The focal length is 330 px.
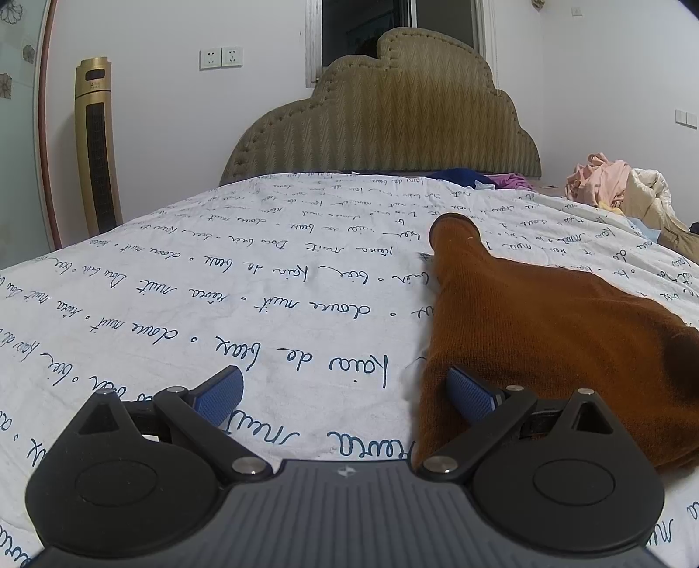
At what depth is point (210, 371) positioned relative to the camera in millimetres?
186

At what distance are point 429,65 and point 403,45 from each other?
0.179m

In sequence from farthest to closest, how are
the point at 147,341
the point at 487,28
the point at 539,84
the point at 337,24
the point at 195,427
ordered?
the point at 539,84 → the point at 487,28 → the point at 337,24 → the point at 147,341 → the point at 195,427

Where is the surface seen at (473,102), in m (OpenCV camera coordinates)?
(0.717, -1.053, 1.507)

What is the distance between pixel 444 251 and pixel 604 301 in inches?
5.82

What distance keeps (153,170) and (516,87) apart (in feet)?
7.070

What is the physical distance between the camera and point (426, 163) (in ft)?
5.016

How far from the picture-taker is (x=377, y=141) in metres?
1.365

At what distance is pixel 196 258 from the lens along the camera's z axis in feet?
1.106

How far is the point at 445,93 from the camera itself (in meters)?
1.410

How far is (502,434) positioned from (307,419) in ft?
0.357

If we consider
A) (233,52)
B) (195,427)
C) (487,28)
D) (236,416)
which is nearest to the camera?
(195,427)

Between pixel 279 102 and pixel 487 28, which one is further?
pixel 487 28

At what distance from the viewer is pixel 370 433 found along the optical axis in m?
0.149

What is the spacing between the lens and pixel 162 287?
27.8cm

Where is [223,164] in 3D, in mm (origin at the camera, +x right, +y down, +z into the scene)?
(-478, -496, 1155)

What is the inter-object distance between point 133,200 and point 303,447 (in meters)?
1.282

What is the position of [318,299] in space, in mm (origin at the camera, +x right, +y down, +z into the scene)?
(-23, 7, 274)

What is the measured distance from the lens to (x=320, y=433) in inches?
5.83

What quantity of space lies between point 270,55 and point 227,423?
4.529 feet

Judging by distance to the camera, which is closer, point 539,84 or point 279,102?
point 279,102

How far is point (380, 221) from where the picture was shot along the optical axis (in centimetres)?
47.1

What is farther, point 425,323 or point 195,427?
point 425,323
